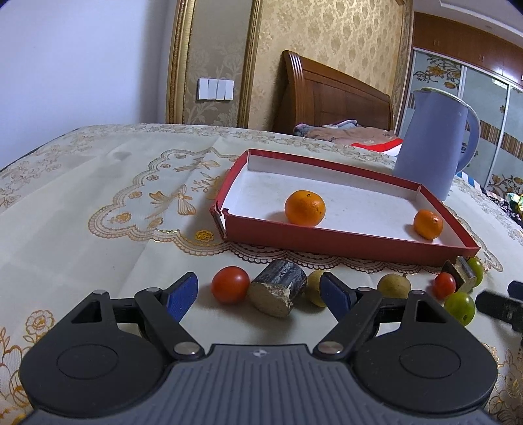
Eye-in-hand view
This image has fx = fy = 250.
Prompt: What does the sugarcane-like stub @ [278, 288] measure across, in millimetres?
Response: My estimate is 29 mm.

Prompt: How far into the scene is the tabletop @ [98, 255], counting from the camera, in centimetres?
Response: About 18.2 cm.

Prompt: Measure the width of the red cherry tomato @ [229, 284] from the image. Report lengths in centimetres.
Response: Something like 2.5 cm.

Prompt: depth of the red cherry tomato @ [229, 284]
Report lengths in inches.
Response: About 6.3 in from the camera.

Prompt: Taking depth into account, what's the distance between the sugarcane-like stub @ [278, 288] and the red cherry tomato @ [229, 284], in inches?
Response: Estimated: 1.3 in.

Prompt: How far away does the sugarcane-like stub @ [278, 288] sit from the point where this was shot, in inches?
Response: 5.9 in, roughly.

